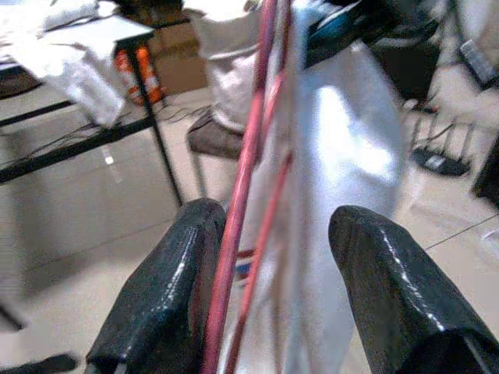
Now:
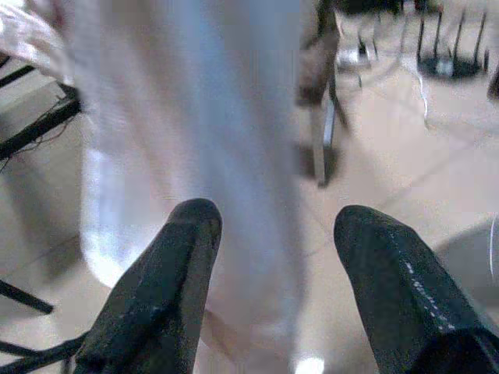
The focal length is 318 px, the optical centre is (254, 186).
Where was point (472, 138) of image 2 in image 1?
[452, 231]
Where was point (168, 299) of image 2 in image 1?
on the gripper
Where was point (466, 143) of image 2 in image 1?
[446, 235]
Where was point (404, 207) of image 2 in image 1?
hidden
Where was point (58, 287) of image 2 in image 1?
[35, 305]
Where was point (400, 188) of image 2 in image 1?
hidden
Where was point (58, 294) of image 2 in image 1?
[33, 312]
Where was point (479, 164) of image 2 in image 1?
[455, 257]
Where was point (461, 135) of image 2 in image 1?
[442, 227]
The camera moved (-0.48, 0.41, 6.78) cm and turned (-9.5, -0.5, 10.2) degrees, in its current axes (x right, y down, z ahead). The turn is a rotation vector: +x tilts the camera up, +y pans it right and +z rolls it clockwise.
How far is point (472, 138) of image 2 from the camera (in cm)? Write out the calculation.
Same point in image 1: (452, 231)
Lens distortion: small
Without the rotation = (452, 231) rotated by (9.5, 0.5, -10.2) degrees = (456, 142)
Disparity in x = 456 - 472 = -16 px
Pixels from centre = 456 - 254 = 202 px
Depth = (focal length · move right - pixels from centre · move ahead) / disparity = (318 · (-0.48) - 202 · 6.78) / (-16) = (-152.64 - 1369.56) / (-16) = -1522.2 / (-16) = 95.1 cm
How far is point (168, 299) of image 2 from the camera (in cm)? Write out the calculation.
Same point in image 1: it moves with the camera, so can't triangulate
Estimated depth ≈ 6.0 cm
